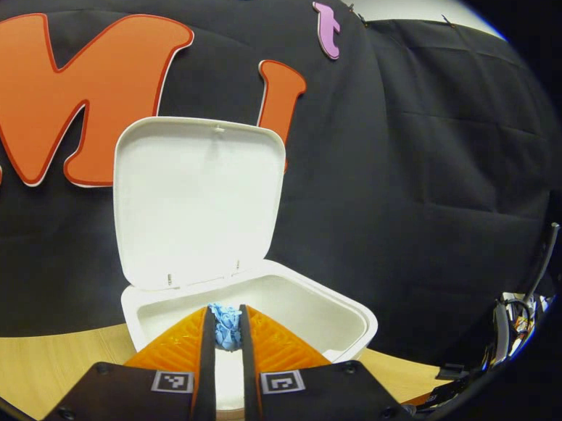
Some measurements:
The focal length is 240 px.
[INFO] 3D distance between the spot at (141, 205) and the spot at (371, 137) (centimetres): 72
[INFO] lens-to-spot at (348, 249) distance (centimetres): 75
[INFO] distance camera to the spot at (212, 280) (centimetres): 26
